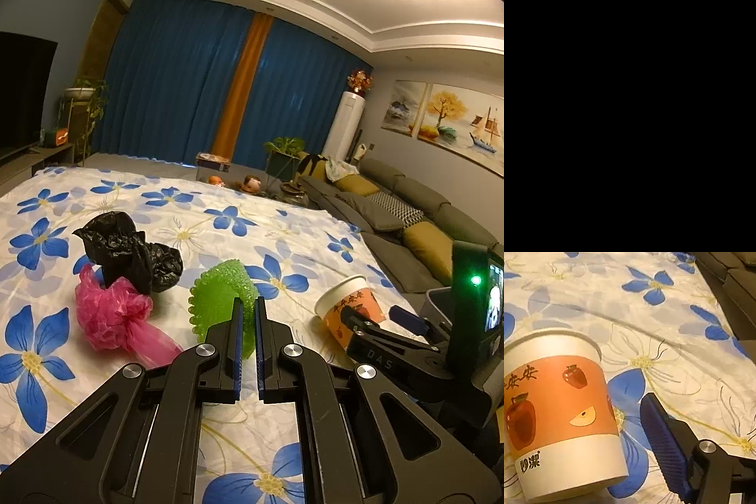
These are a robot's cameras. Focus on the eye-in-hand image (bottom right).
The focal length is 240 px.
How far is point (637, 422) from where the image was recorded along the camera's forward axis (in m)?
0.17

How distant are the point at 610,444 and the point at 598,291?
0.23 meters

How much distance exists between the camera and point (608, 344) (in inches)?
8.79

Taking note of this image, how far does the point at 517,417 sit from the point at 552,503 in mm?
60

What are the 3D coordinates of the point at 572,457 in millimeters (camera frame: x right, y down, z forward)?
(-22, 33, 94)

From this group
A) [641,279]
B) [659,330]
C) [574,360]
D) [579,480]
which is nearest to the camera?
[579,480]

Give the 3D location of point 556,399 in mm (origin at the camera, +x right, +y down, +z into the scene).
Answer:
(-32, 10, 104)

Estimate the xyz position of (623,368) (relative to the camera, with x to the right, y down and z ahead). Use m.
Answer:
(-0.006, -0.008, 0.207)

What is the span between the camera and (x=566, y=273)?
310 millimetres

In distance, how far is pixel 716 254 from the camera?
1397 millimetres

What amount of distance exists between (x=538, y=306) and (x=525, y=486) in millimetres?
208

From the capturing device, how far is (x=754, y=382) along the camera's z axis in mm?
221

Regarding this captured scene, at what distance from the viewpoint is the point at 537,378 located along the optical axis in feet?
0.35

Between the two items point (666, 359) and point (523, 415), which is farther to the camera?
point (666, 359)

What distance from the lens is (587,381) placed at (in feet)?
0.38

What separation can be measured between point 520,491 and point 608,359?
0.13 metres

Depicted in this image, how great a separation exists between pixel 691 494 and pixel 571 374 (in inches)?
2.98

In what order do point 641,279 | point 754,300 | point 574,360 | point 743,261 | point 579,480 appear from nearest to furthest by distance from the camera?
point 579,480 → point 574,360 → point 641,279 → point 754,300 → point 743,261

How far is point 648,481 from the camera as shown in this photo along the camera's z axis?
0.15 metres

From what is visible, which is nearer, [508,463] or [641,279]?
[508,463]

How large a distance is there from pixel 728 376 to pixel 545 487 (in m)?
0.19

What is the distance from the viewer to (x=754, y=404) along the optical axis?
0.665 ft

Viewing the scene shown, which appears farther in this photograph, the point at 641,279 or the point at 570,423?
the point at 641,279
